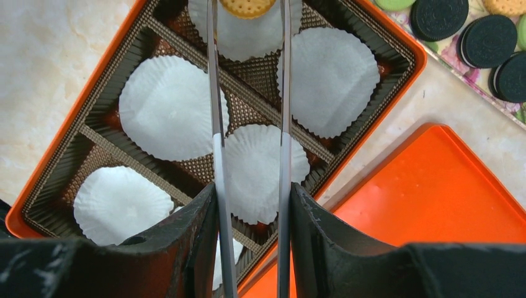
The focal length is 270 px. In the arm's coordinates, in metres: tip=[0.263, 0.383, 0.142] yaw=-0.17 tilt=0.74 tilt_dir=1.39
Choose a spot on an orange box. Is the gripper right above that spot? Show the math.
Orange box: pixel (40, 169)
Spot straight below the gripper: (256, 157)
Error right in the image ≈ -0.174 m
Error up in the image ≈ -0.005 m
Image right, in the arm's axes = (cos(yaw), sin(yaw)) = (cos(-0.17), sin(-0.17)) = (0.986, -0.169)
Image up, in the arm's axes = (-sin(yaw), cos(yaw)) = (0.169, 0.986)
Move = error right · image right + error up · image up = -0.174 · (0.986, -0.169) + (-0.005) · (0.169, 0.986) = (-0.172, 0.024) m
New position = tip + move = (0.263, 0.383) + (-0.172, 0.024) = (0.091, 0.407) m
Distance to move = √((-0.172)² + 0.024²) = 0.174 m
Lined up (within 0.02 m)? 0.174 ≥ 0.02, so no
